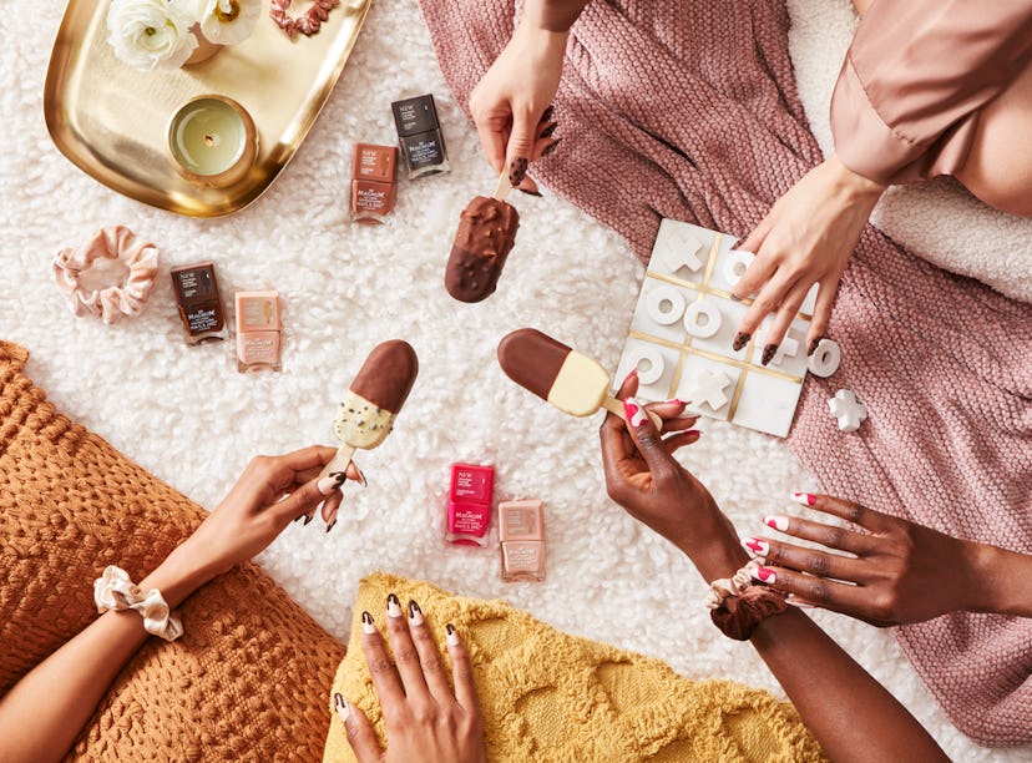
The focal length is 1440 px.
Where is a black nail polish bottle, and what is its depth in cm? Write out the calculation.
Position in the image: (420, 136)
Opposite edges: (410, 99), (430, 173)
Apparent size = √((430 - 410)² + (173 - 99)²) = 77 px
True size ≈ 6.3 cm
Depth = focal length × true size / apparent size = 1440 × 6.3 / 77 = 117.8 cm
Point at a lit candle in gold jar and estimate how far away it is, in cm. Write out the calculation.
Position in the image: (212, 141)
Opposite edges: (195, 99), (231, 183)
Apparent size = √((231 - 195)² + (183 - 99)²) = 91 px
True size ≈ 7.4 cm
Depth = focal length × true size / apparent size = 1440 × 7.4 / 91 = 117.1 cm
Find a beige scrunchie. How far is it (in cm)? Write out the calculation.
Position in the image: (115, 283)
Opposite edges: (57, 287), (157, 262)
Apparent size = √((157 - 57)² + (287 - 262)²) = 103 px
True size ≈ 8.3 cm
Depth = focal length × true size / apparent size = 1440 × 8.3 / 103 = 116.0 cm
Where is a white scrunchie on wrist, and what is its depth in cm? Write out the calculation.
Position in the image: (133, 600)
Opposite edges: (97, 579), (182, 632)
Apparent size = √((182 - 97)² + (632 - 579)²) = 100 px
True size ≈ 7.4 cm
Depth = focal length × true size / apparent size = 1440 × 7.4 / 100 = 106.6 cm
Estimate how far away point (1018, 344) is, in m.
1.14
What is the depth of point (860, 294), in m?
1.15
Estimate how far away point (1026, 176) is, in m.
1.03
